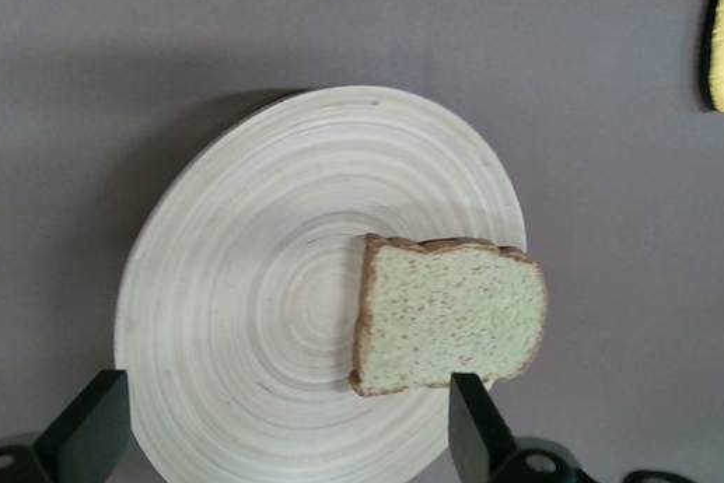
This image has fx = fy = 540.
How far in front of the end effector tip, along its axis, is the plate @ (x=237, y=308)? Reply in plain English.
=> Approx. 18.5 centimetres.
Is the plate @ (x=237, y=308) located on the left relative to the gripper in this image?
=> yes
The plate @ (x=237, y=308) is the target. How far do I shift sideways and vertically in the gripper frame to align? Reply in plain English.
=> The gripper should go 4.6 centimetres left and 2.5 centimetres down.
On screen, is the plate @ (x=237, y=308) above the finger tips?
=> Yes.
